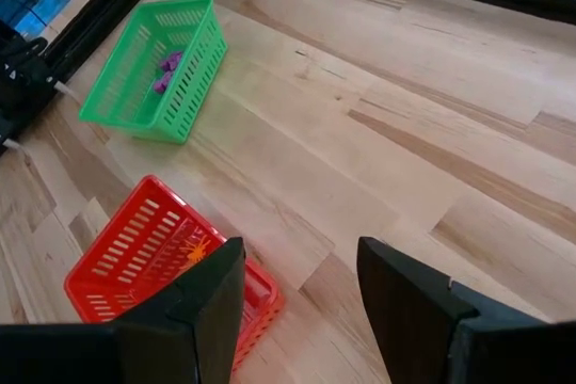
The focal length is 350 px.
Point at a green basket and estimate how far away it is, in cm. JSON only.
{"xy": [173, 26], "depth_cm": 38.0}
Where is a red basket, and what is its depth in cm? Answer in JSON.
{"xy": [156, 239], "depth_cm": 30.6}
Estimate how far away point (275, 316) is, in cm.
25.3
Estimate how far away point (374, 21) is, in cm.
31.8
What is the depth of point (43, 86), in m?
0.49
